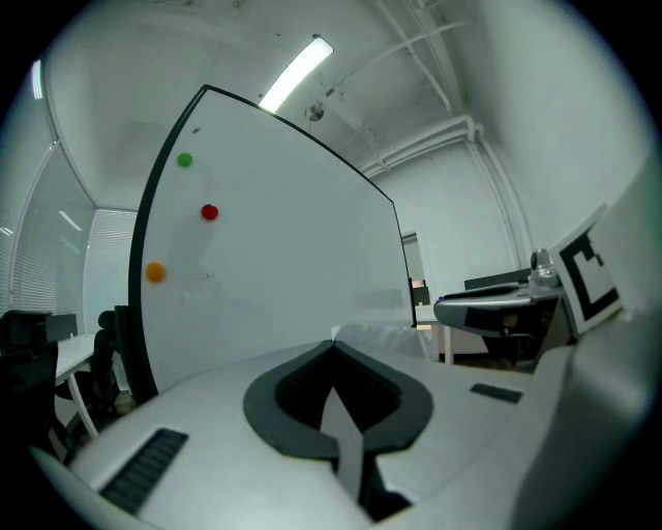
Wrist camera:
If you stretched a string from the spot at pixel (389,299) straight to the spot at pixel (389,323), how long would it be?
About 10.8 centimeters.
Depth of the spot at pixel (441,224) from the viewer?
Close to 170.6 centimeters.
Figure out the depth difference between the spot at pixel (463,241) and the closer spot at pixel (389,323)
Around 87.2 centimeters, I think.
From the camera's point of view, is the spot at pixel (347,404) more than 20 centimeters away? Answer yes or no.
No
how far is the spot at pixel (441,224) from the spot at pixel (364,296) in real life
184.4 centimeters
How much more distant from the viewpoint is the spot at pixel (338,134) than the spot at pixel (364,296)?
Looks like 150.8 centimeters.
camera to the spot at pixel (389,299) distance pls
It's about 68.5 centimeters away.
